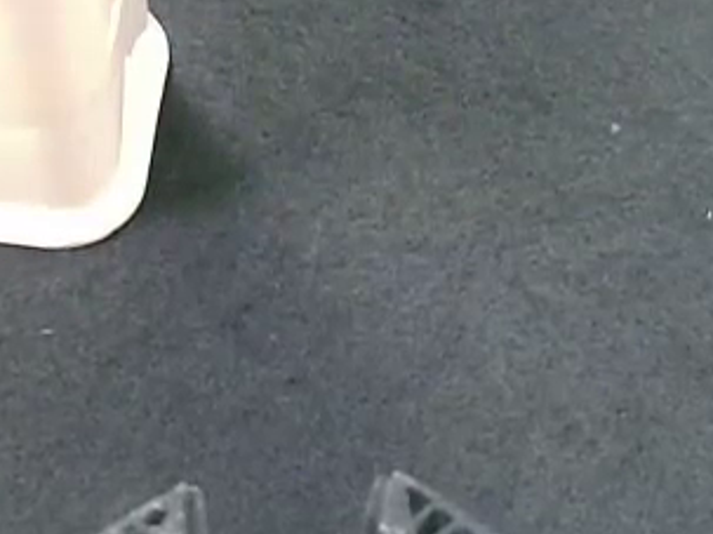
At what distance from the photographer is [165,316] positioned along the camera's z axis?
0.689 ft

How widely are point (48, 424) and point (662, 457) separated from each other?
0.12m

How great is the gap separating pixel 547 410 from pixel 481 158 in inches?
2.32

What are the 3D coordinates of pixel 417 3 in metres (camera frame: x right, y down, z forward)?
(0.014, -0.061, 0.255)

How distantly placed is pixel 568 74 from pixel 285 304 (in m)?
0.09

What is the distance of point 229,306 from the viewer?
212 millimetres

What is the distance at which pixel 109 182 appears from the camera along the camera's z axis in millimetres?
223

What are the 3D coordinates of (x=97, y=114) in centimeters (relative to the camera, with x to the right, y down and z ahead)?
(-5.1, -3.0, 21.0)

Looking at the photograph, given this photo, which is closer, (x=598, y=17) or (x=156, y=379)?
(x=156, y=379)

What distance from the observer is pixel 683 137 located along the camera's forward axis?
24.2 centimetres

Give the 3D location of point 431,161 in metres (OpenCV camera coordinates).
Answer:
(0.016, -0.023, 0.234)

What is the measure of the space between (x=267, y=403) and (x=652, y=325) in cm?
7.9

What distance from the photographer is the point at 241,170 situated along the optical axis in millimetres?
229

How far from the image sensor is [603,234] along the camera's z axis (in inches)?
8.98

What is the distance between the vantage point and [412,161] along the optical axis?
0.23 meters

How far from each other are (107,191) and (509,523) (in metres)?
0.11

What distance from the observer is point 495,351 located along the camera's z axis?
21.3 centimetres

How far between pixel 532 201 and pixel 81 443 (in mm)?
106

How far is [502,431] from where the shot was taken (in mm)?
204

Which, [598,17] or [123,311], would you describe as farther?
[598,17]

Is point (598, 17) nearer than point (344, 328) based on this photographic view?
No
